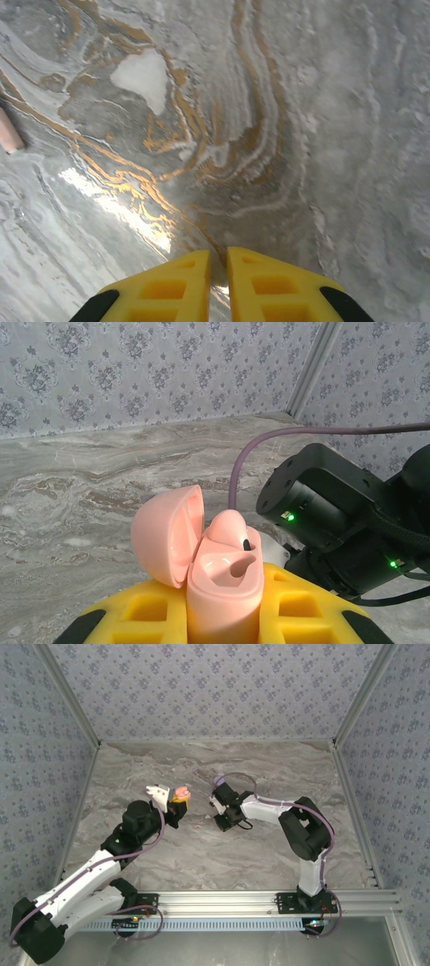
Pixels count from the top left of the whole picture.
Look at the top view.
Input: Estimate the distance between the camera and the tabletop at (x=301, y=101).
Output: 84 mm
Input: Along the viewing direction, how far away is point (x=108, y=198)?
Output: 96 mm
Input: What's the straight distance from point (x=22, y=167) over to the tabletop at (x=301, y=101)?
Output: 104 mm
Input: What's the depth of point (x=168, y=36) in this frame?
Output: 86 mm
